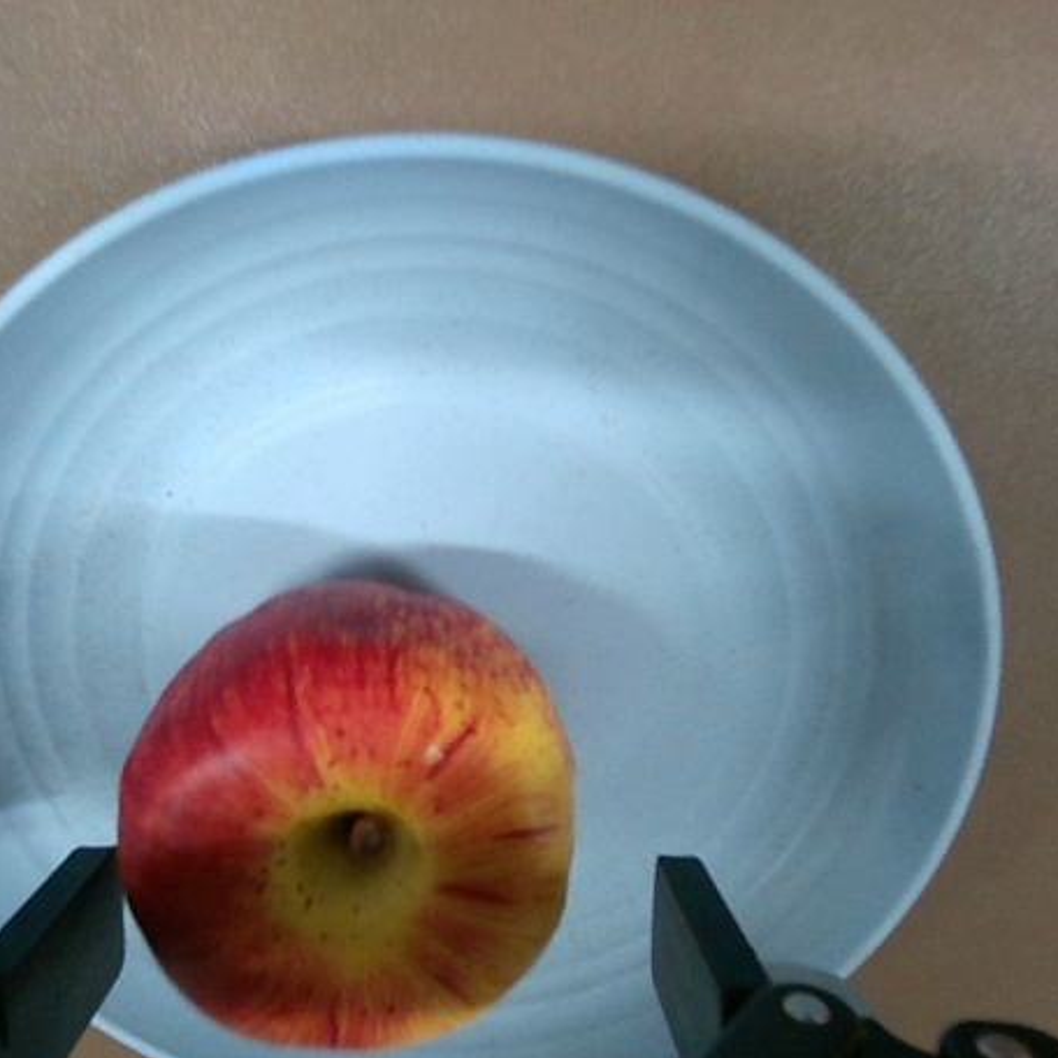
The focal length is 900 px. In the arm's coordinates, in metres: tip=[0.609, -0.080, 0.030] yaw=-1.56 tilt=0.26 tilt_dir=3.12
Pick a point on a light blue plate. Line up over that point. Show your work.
Light blue plate: at (45, 465)
Where the gripper would land: (389, 906)
Offset right in the picture ≈ -0.059 m
Offset up in the picture ≈ 0.079 m
Picture right, in the arm's axes = (cos(yaw), sin(yaw)) = (cos(-1.56), sin(-1.56)) = (0.011, -1.000)
Picture up, in the arm's axes = (-sin(yaw), cos(yaw)) = (1.000, 0.011)
Move = offset right · picture right + offset up · picture up = -0.059 · (0.011, -1.000) + 0.079 · (1.000, 0.011) = (0.078, 0.060) m
Target = tip + move = (0.609, -0.080) + (0.078, 0.060) = (0.687, -0.020) m
Distance to move = √(0.078² + 0.060²) = 0.098 m
Lined up already (within 0.02 m)? 0.098 ≥ 0.02, so no
